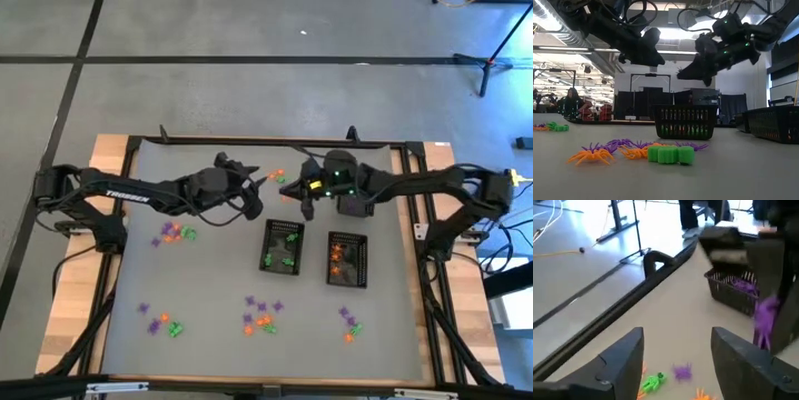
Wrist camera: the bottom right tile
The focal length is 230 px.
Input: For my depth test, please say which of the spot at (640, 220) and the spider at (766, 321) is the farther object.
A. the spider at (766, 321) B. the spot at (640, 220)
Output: B
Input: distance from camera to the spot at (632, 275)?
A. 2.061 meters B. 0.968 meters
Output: A
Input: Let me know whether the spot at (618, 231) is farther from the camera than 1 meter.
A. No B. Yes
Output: B
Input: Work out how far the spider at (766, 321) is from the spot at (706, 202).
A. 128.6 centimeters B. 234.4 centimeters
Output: B
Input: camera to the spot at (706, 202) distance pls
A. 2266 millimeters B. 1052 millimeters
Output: A
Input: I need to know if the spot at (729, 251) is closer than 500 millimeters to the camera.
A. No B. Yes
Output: B
